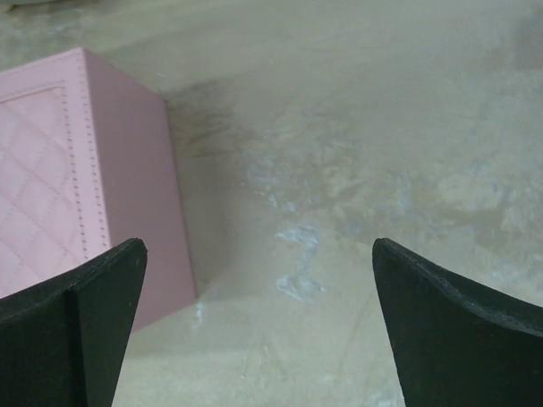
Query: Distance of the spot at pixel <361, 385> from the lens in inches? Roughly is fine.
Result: roughly 11 in
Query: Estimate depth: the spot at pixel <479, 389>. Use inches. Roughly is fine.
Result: roughly 3 in
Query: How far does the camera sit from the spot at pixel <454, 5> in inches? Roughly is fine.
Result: roughly 11 in
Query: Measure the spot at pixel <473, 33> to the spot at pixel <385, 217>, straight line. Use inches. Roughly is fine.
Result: roughly 6 in
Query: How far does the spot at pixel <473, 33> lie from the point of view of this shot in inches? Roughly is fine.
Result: roughly 11 in
